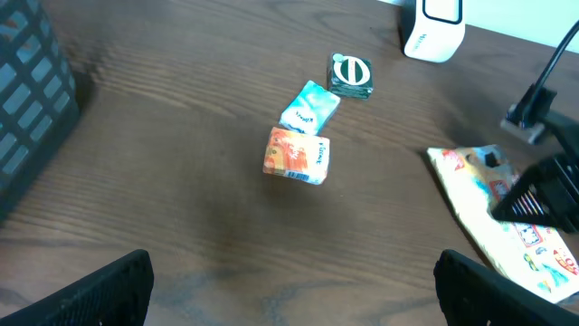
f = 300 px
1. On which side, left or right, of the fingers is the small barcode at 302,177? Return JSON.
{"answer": "right"}
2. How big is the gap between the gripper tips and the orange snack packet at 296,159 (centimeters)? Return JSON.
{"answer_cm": 25.0}
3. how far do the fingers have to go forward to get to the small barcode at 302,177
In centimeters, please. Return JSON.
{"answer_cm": 23.4}
